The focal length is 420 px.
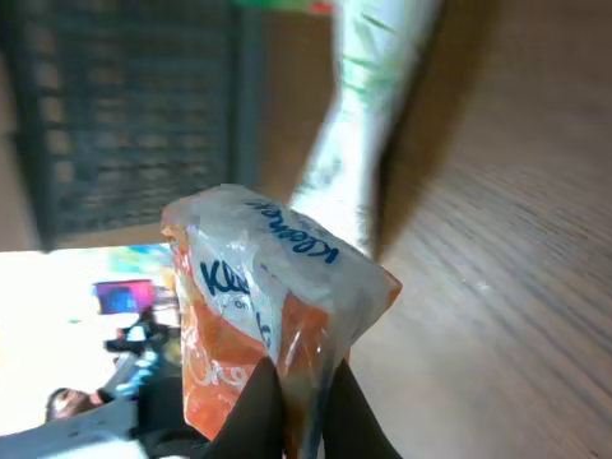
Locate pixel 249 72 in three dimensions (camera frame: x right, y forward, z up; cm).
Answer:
(-7.3, 52.8, 20.2)

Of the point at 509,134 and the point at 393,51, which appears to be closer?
the point at 509,134

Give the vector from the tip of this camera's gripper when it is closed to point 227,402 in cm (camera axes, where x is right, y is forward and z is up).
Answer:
(-1.8, 0.8, -0.9)

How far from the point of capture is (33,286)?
2.624 m

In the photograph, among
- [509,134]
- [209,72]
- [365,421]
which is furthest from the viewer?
[209,72]

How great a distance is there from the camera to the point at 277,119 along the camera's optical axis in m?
0.464

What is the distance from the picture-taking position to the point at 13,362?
271.3 cm

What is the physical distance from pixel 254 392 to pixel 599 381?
124 millimetres

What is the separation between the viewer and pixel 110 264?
2.728m

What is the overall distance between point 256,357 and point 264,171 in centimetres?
45.6

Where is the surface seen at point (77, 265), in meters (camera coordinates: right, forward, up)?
(-1.498, 2.670, -0.238)

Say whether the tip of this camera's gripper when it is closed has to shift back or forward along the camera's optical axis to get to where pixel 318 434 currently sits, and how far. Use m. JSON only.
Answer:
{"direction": "back", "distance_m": 0.021}

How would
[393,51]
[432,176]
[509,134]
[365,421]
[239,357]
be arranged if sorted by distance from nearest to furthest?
[365,421]
[239,357]
[509,134]
[393,51]
[432,176]

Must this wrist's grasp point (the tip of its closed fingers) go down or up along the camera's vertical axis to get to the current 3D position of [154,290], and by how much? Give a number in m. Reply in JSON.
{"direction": "down", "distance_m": 0.361}

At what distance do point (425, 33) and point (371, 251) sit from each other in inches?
5.17

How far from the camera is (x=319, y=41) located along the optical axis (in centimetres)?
33.9

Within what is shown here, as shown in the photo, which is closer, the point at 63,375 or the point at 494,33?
the point at 494,33

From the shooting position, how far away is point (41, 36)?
41.0 cm

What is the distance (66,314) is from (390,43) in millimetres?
3086

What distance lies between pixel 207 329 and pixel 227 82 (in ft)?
1.584

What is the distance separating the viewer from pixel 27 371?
2748 mm

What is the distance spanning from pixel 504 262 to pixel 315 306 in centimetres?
12.9

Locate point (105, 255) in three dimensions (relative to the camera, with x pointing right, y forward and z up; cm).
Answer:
(-133.0, 270.8, -17.3)

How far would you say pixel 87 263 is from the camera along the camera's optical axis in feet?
8.806

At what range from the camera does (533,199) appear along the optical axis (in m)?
0.156

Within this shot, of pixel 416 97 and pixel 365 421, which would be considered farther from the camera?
pixel 416 97

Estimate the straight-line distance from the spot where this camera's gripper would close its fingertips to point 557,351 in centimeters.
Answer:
10.9
